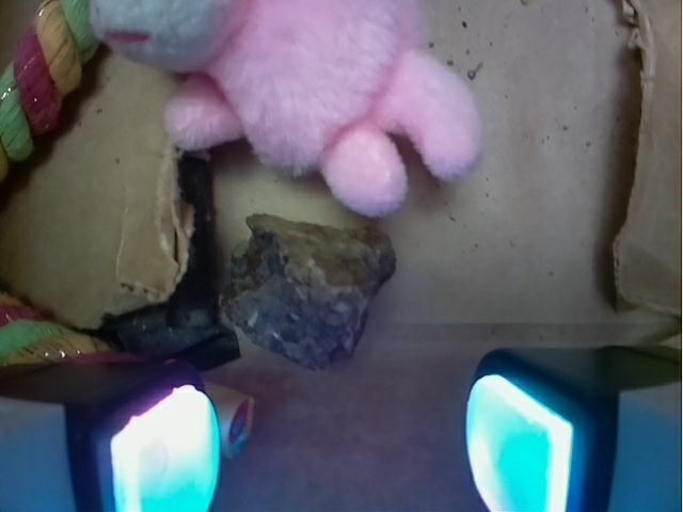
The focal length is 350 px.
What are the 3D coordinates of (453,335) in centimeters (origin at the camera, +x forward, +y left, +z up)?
(8.5, -3.1, -1.8)

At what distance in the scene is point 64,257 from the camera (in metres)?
0.088

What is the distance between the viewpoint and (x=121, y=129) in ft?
0.274

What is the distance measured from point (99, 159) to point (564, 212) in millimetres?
114

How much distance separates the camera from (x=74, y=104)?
0.274 feet

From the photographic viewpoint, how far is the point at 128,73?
0.269 feet

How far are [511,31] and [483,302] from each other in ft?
0.210

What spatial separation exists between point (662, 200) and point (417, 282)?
62 millimetres

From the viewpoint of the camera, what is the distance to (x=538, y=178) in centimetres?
8.1

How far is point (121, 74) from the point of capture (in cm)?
8.2

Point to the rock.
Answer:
[307,287]

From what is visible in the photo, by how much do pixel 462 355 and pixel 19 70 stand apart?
0.397ft

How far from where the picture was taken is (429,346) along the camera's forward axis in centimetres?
8.5

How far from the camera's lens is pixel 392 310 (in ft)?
0.282

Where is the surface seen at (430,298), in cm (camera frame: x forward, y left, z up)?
(8.6, -2.6, -0.9)

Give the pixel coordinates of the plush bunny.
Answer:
(320, 85)
